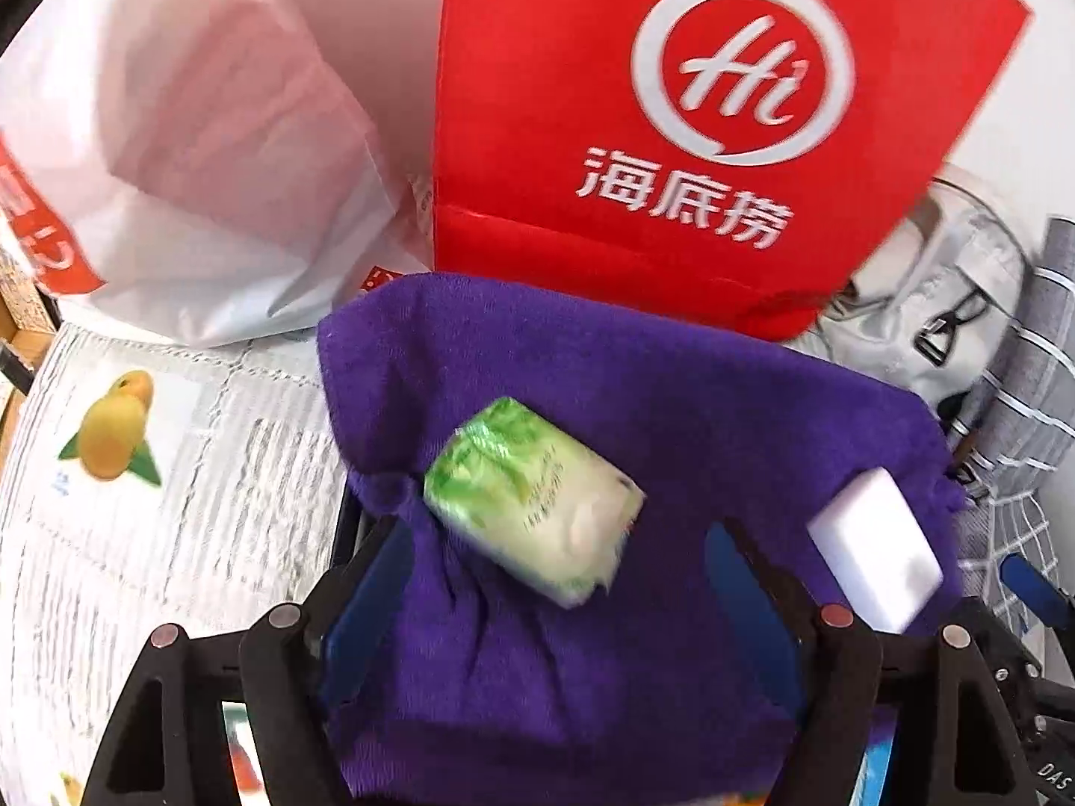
est. distance the red paper bag seen at (698, 96) to the purple towel seen at (499, 700): 24.1 cm
true width of the green tissue pack seen at (553, 511): 8.0 cm
farther of the purple towel seen at (499, 700) and the white plastic bag seen at (233, 157): the purple towel
